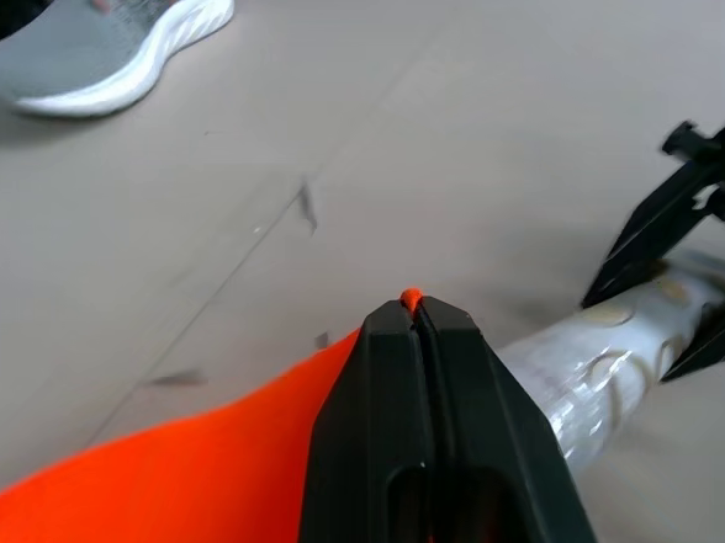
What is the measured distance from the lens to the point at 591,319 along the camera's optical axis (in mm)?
186

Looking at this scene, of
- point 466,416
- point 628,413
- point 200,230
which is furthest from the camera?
point 200,230

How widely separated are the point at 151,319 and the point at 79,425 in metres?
0.063

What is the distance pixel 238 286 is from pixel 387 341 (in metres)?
0.217

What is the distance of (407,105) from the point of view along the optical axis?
1.289 ft

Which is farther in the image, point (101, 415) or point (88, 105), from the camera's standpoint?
point (88, 105)

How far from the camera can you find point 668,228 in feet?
0.643

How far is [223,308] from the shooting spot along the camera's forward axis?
268 millimetres

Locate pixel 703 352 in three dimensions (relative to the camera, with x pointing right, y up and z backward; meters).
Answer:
(0.130, -0.031, -0.182)

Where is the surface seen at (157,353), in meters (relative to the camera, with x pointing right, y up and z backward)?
(-0.106, -0.043, -0.251)

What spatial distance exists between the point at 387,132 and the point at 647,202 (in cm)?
21.2

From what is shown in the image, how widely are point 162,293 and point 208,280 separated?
0.088ft

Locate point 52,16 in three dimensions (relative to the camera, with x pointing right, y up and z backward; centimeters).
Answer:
(-25.7, 21.2, -40.4)

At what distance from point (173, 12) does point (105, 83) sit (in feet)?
0.363

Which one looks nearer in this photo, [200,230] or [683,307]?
[683,307]

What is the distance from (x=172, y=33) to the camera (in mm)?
452

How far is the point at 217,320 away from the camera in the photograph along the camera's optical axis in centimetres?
26.3

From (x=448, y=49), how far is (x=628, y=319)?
35.1 centimetres

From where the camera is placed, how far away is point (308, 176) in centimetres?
33.9

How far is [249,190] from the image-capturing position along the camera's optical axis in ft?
1.091

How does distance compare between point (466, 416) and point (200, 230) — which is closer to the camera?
point (466, 416)

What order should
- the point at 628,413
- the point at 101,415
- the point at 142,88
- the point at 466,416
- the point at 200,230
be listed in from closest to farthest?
the point at 466,416 < the point at 628,413 < the point at 101,415 < the point at 200,230 < the point at 142,88

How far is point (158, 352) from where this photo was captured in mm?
251
